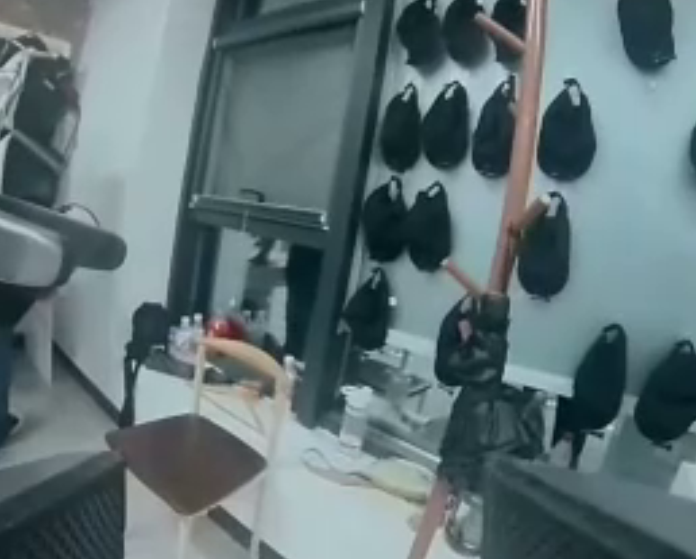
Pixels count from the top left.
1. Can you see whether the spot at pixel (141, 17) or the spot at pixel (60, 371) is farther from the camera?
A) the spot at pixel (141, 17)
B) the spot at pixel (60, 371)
B
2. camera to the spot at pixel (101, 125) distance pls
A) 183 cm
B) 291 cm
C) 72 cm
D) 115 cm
A
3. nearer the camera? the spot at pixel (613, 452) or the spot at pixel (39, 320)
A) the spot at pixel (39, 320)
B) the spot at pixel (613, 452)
B
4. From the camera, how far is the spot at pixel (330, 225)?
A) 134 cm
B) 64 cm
A
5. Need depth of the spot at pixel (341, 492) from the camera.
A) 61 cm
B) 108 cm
B
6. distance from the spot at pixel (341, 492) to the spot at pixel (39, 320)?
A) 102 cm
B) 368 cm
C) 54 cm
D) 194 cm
D
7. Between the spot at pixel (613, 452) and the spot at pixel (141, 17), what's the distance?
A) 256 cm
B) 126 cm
A
